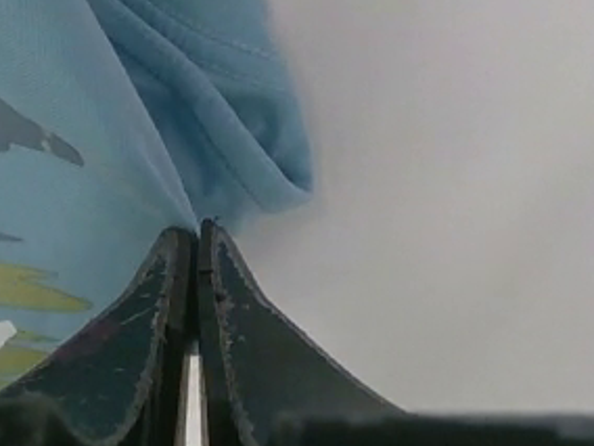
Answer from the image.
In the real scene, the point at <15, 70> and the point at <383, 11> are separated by 10.4 cm, point to point.
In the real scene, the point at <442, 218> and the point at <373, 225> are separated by 2.0 cm, point to point.
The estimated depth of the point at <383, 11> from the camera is 21.9 cm.
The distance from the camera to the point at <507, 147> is 23.4 cm.
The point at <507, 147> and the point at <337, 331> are 7.0 cm apart.
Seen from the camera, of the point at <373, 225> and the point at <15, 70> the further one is the point at <373, 225>.
